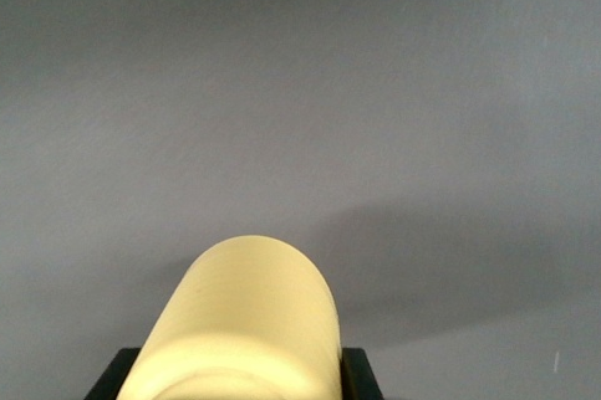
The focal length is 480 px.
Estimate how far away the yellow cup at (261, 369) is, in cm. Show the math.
Physical span ~ 5.5 cm
Edges: (132, 369), (339, 369)
Span in the image = 339 - 132 = 207 px
Depth = focal length * physical span / span in the image = 480 * 5.5 / 207 = 12.8 cm
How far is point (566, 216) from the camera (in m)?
0.26
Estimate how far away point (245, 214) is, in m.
0.28
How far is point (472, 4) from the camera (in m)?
0.25
